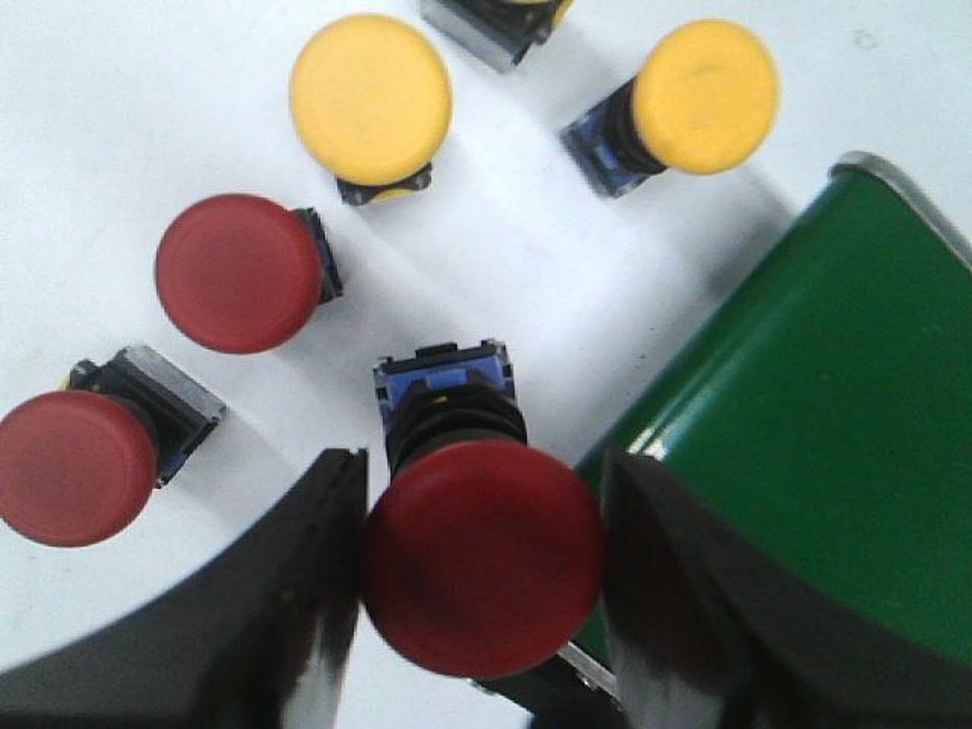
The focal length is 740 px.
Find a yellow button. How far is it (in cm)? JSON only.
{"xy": [369, 82], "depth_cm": 17.7}
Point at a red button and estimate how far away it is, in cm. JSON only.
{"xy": [483, 538], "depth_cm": 10.7}
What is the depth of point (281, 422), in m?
0.259
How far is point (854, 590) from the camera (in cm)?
21.9
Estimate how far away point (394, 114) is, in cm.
17.9
